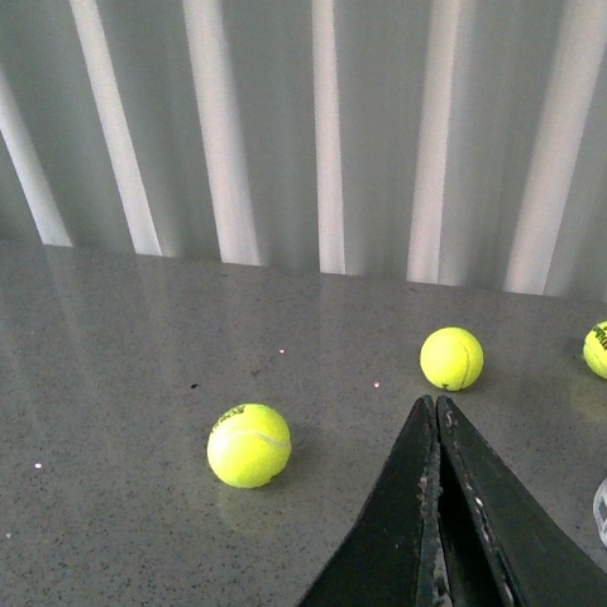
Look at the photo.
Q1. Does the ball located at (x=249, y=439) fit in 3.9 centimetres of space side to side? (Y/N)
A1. N

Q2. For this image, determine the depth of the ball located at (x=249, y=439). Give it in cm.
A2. Depth: 38.8 centimetres.

